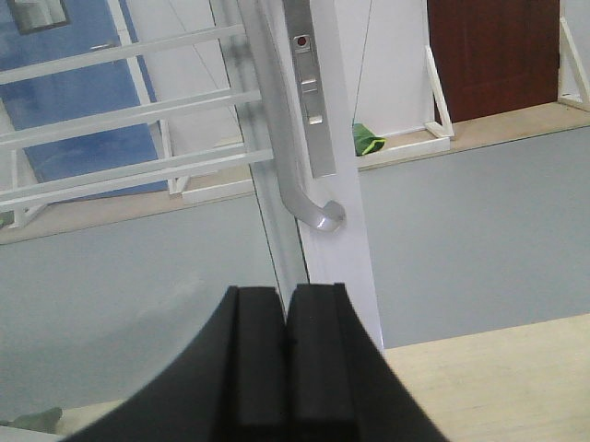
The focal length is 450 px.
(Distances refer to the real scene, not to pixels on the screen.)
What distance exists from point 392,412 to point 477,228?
6.307ft

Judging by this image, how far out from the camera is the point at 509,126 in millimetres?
2755

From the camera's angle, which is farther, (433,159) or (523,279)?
(433,159)

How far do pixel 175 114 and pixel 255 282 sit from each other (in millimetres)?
250

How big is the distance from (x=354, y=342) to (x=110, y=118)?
47.9cm

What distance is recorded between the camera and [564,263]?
1.530 metres

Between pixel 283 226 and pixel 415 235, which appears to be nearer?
pixel 283 226

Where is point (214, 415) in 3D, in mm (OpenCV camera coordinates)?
(-11, 31, 68)

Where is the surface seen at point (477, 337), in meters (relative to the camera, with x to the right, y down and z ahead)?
(0.529, 0.374, 1.285)

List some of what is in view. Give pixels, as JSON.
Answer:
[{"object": "transparent door", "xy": [346, 138]}]

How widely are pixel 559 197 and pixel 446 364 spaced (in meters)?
1.096

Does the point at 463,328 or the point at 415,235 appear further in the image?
the point at 415,235

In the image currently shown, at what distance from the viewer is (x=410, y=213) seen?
208.4 centimetres

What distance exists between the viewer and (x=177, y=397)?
0.239 feet

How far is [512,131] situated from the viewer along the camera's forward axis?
2683mm

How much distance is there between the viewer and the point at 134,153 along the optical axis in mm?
512

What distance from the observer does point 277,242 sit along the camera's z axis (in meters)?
0.573

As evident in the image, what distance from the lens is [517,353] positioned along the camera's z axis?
1203mm
